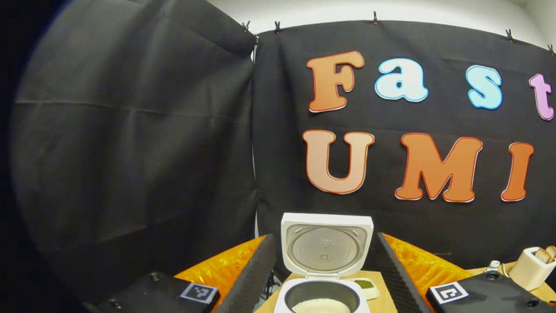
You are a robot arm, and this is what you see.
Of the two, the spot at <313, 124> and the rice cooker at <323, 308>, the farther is the spot at <313, 124>.
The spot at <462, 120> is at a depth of twenty-three inches.
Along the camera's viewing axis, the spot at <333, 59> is thirty-five inches out.
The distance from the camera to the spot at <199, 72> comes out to thirty inches.
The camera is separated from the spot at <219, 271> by four inches.
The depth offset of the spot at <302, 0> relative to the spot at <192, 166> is eight inches.
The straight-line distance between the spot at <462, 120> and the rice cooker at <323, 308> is thirty-seven inches.
